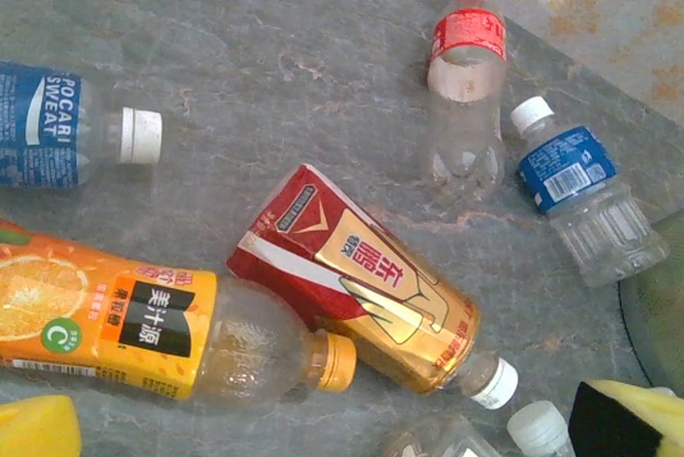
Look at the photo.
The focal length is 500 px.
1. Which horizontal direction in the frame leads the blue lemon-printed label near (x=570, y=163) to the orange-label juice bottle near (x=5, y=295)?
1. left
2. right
1
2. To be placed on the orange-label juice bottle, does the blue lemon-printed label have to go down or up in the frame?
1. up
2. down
2
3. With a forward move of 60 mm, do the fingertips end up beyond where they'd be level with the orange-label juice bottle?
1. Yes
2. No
2
